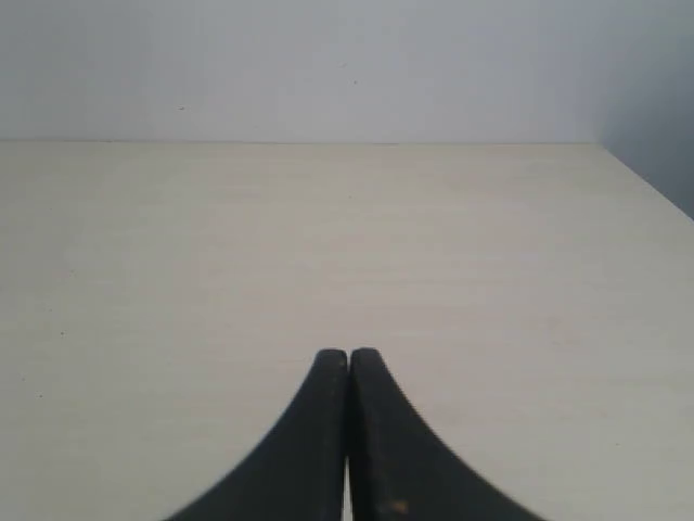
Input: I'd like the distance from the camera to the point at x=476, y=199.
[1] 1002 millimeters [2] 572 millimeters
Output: [2]
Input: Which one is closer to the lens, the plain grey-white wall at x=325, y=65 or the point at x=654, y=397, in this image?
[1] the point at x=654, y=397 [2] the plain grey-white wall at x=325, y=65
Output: [1]
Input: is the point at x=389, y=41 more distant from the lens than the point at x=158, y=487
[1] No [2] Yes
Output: [2]
